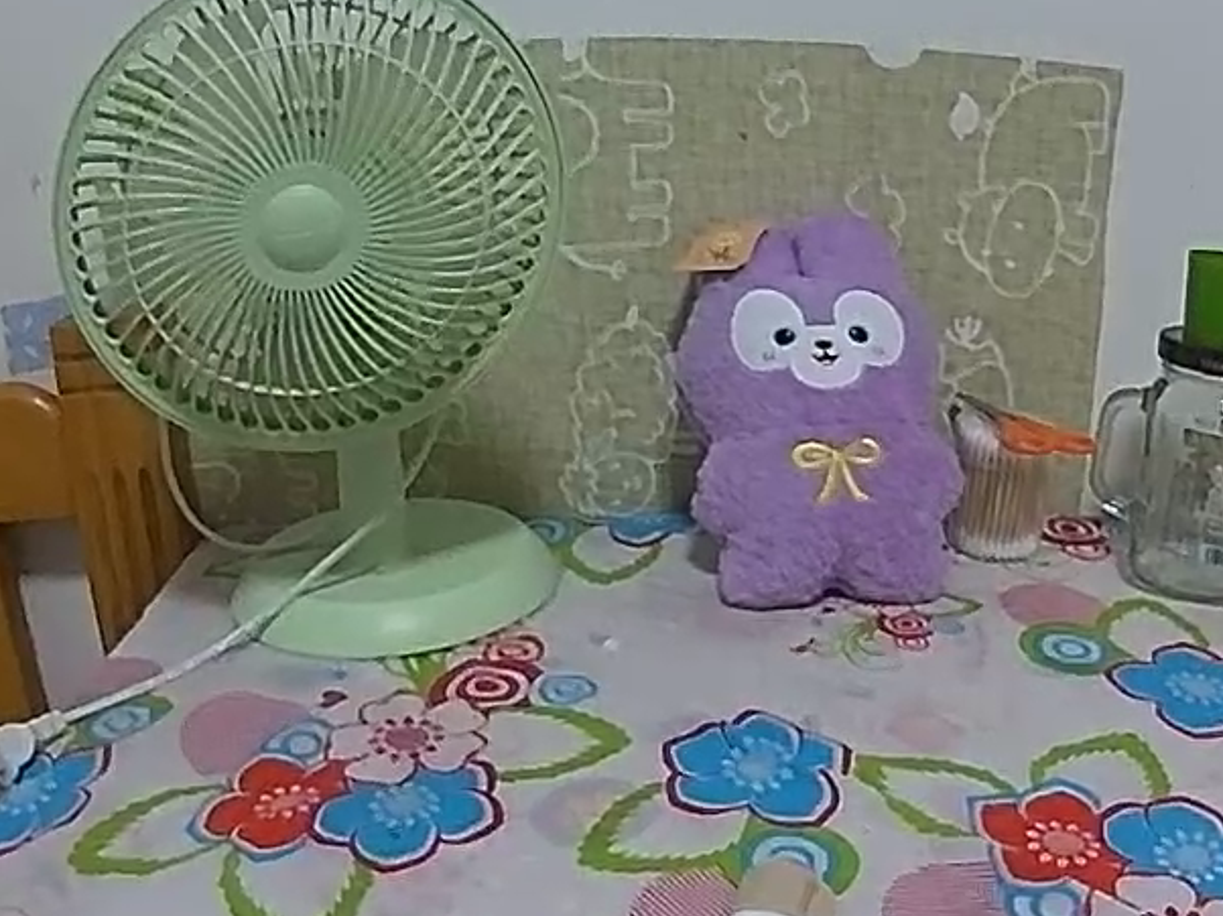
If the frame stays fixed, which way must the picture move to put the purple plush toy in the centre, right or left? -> left
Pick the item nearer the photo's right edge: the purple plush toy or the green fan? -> the purple plush toy
